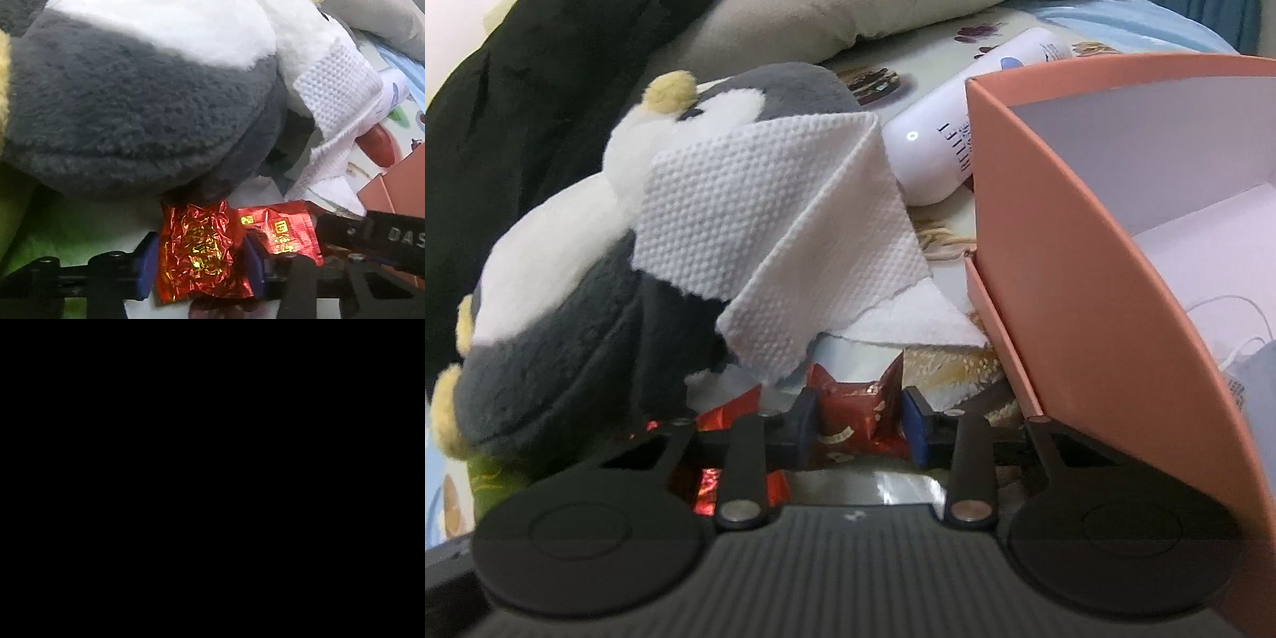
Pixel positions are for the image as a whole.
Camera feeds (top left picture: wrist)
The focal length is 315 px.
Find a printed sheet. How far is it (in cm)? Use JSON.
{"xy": [408, 114], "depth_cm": 44.0}
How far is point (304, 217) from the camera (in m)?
0.180
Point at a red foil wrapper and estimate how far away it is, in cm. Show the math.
Position in the image: (203, 256)
Opposite edges: (200, 207), (205, 294)
Size in the image = √((205 - 200)² + (294 - 207)²) = 87 px
Real size ≈ 4.7 cm
Depth = focal length · real size / size in the image = 315 · 4.7 / 87 = 17.0 cm
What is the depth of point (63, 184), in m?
0.104
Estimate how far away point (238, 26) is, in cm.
14.9
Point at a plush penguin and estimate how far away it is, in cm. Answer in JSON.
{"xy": [128, 80], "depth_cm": 10.1}
